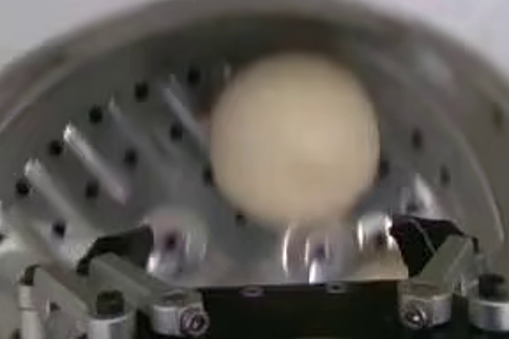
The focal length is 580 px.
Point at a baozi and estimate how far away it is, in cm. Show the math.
Location: (292, 136)
Opposite edges: (294, 53), (294, 228)
Size in pixels = 228 - 53 = 175 px
Real size: about 7.5 cm
Depth = focal length * real size / size in pixels = 580 * 7.5 / 175 = 24.9 cm
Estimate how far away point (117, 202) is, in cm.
26.8
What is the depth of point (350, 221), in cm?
28.6
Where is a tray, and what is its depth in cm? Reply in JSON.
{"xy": [62, 205], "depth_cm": 26.3}
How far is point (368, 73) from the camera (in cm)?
27.0
